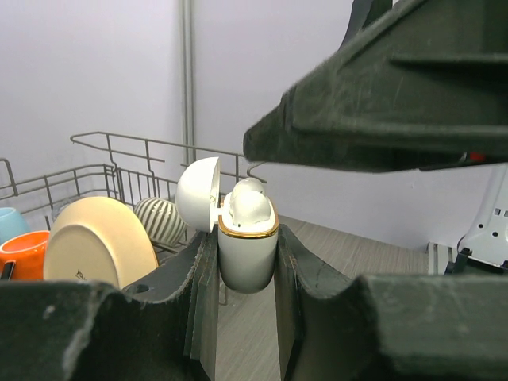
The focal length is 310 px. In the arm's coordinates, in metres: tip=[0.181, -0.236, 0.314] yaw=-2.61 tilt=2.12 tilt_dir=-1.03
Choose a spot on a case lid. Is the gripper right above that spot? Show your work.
Case lid: pixel (196, 200)
Where the gripper would land: (247, 230)
Gap right in the image ≈ -0.018 m
Gap up in the image ≈ -0.035 m, after correcting for the viewing angle (in raw pixels, the point is above the landing spot)
Image right, in the arm's axes = (cos(yaw), sin(yaw)) = (cos(-2.61), sin(-2.61)) = (-0.862, -0.507)
Image up, in the arm's axes = (-sin(yaw), cos(yaw)) = (0.507, -0.862)
Move = gap right × image right + gap up × image up = -0.018 × (-0.862, -0.507) + (-0.035) × (0.507, -0.862) = (-0.002, 0.039) m
Goal = tip + move = (0.181, -0.236) + (-0.002, 0.039) = (0.179, -0.197) m
Length of the move = √((-0.002)² + 0.039²) = 0.039 m
Lined up (within 0.02 m)? 0.039 ≥ 0.02, so no
